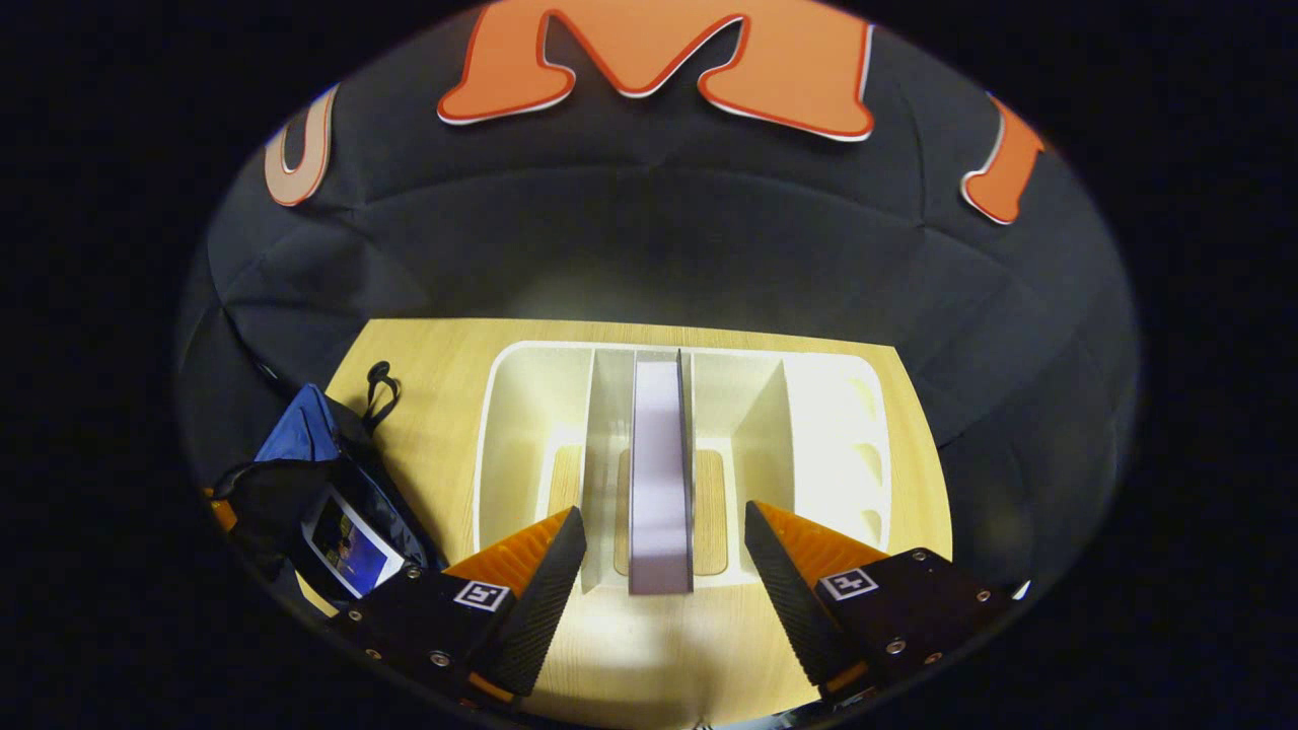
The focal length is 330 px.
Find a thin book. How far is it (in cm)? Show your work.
Location: (659, 478)
Endpoints: (630, 472), (692, 472)
Size in pixels = 692 − 630 = 62 px
Physical size ≈ 3.2 cm
Distance from the camera = focal length × physical size / size in pixels = 330 × 3.2 / 62 = 17.0 cm
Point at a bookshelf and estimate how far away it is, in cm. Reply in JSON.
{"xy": [831, 405], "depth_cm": 26.6}
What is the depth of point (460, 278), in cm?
39.7
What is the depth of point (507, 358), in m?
0.26
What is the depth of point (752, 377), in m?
0.30
